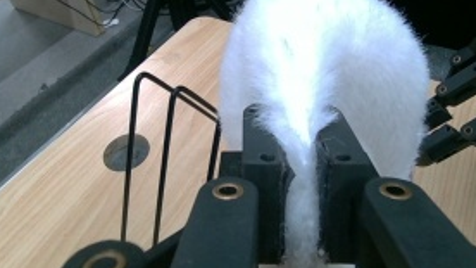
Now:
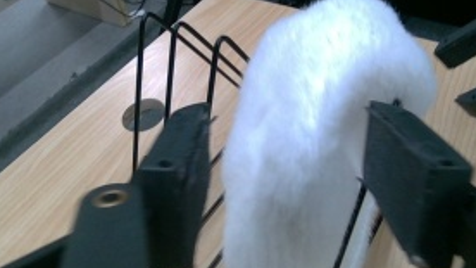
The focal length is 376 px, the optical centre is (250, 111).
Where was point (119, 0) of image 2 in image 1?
[92, 9]
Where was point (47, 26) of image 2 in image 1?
[14, 34]
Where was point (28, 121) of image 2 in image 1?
out of view
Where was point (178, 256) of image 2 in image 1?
on the gripper
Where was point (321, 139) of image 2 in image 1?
moved
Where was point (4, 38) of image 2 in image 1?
out of view
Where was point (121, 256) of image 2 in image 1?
on the gripper
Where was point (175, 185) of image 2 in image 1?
on the gripper
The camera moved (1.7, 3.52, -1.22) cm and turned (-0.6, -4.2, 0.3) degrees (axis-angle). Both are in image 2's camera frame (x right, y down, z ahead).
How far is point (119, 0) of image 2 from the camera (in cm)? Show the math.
Same point in image 1: (92, 9)
Lens distortion: small
Without the rotation = (92, 9) rotated by (0.6, 4.2, -0.3) degrees = (123, 8)
Shift in y = 8 - 0 = 8 px, too small to triangulate
Estimated depth: about 155.2 cm
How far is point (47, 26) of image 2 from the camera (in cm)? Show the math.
Same point in image 1: (14, 34)
Lens distortion: small
Without the rotation = (14, 34) rotated by (0.6, 4.2, -0.3) degrees = (50, 34)
Shift in y = 34 - 26 = 8 px, too small to triangulate
Estimated depth: about 166.9 cm
